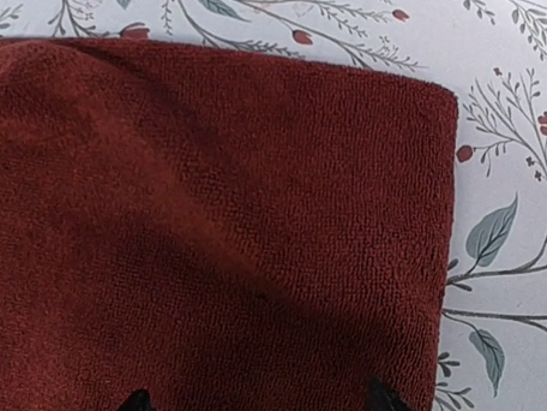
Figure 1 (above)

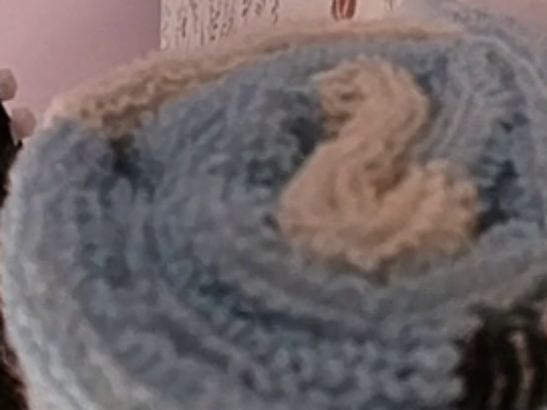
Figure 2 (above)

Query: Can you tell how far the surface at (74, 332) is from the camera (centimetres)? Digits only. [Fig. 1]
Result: 10
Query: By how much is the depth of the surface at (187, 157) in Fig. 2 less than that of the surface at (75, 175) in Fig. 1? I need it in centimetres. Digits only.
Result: 5
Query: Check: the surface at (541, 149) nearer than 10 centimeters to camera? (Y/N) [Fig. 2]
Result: Y
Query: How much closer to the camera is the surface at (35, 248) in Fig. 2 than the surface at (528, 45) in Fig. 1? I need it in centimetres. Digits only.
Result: 10
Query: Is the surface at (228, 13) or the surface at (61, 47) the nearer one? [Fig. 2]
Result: surface at (228, 13)
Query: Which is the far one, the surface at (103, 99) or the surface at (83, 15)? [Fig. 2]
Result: surface at (83, 15)
